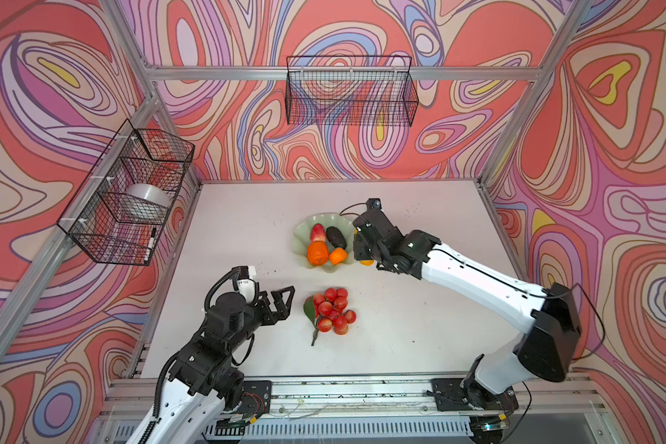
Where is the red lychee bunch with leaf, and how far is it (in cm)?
(328, 311), 82.5 cm
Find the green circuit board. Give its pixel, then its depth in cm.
(225, 426), 72.1 cm
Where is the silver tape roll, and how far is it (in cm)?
(143, 196), 75.5 cm
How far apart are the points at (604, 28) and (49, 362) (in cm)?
145.5
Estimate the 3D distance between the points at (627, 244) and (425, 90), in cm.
67.3
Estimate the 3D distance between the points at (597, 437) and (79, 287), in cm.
124.3
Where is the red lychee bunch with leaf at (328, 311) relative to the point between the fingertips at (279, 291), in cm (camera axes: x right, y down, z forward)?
12.5, 7.0, 5.4
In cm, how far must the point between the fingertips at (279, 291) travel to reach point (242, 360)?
18.1
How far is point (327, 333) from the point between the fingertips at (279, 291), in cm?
18.6
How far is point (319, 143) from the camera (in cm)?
115.4
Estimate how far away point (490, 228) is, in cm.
109.7
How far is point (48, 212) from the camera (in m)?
0.600
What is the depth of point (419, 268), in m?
0.545
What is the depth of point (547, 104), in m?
0.936
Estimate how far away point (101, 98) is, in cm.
76.0
